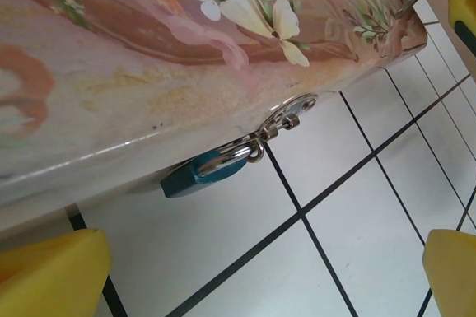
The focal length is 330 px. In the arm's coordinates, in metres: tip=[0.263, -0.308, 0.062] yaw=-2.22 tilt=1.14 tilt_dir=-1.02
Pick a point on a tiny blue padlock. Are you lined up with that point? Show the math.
Tiny blue padlock: pixel (196, 174)
Spot straight below the gripper: (184, 266)
Offset right in the picture ≈ -0.015 m (as if seen from straight overhead; perspective puts the point's pixel right of the landing spot)
Offset up in the picture ≈ 0.025 m
Picture right, in the arm's axes = (cos(yaw), sin(yaw)) = (cos(-2.22), sin(-2.22)) = (-0.605, -0.797)
Picture up, in the arm's axes = (-sin(yaw), cos(yaw)) = (0.797, -0.605)
Move = offset right * picture right + offset up * picture up = -0.015 * (-0.605, -0.797) + 0.025 * (0.797, -0.605) = (0.029, -0.003) m
Target = tip + move = (0.263, -0.308) + (0.029, -0.003) = (0.292, -0.311) m
Distance to move = sqrt(0.029^2 + (-0.003)^2) = 0.029 m
Lined up (within 0.02 m)? 0.029 >= 0.02, so no
